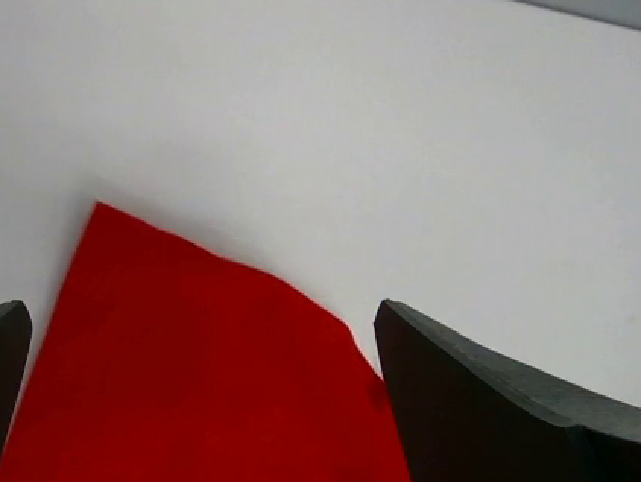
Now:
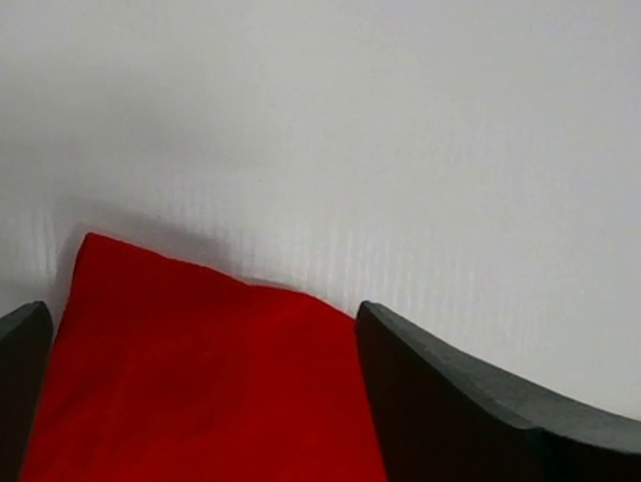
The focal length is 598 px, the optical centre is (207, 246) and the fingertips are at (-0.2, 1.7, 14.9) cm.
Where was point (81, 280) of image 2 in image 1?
[88, 239]
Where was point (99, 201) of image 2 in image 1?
[109, 181]
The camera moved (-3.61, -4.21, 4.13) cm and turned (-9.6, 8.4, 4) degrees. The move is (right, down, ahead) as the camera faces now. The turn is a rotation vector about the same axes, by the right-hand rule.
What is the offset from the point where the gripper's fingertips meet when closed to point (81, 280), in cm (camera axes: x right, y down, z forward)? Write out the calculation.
In image 1: (88, 239)
Lens distortion: small
Without the rotation = (88, 239) rotated by (9.6, -8.4, -4) degrees = (-13, 147)
Disparity in y = 147 − 280 = -133 px
Pixels from centre = 147 − 246 = -99 px
Depth = (focal length × move down − pixels from centre × move ahead) / disparity = (598 × (-4.21) − (-99) × 4.13) / (-133) = (-2517.58 − (-408.87)) / (-133) = -2108.71 / (-133) = 15.9 cm
Right of the camera = (x − centre x) × depth / focal length = (81 − 207) × 15.9 / 598 = -3.4 cm
Down from the camera = (y − centre y) × depth / focal length = (280 − 246) × 15.9 / 598 = 0.9 cm
From the fingertips = (right, down, depth) − fingertips = (-3.4, 0.9, 15.9) − (-0.2, 1.7, 14.9) = (-3.2, -0.8, 1.0) cm
Is that point where the fingertips would close? maybe
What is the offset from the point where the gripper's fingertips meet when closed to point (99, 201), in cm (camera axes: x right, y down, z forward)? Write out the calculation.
In image 1: (109, 181)
Lens distortion: small
Without the rotation = (109, 181) rotated by (9.6, -8.4, -4) degrees = (3, 83)
Disparity in y = 83 − 201 = -118 px
Pixels from centre = 83 − 246 = -163 px
Depth = (focal length × move down − pixels from centre × move ahead) / disparity = (598 × (-4.21) − (-163) × 4.13) / (-118) = (-2517.58 − (-673.19)) / (-118) = -1844.39 / (-118) = 15.6 cm
Right of the camera = (x − centre x) × depth / focal length = (99 − 207) × 15.6 / 598 = -2.8 cm
Down from the camera = (y − centre y) × depth / focal length = (201 − 246) × 15.6 / 598 = -1.2 cm
From the fingertips = (right, down, depth) − fingertips = (-2.8, -1.2, 15.6) − (-0.2, 1.7, 14.9) = (-2.6, -2.9, 0.7) cm
Is that point where the fingertips would close? no
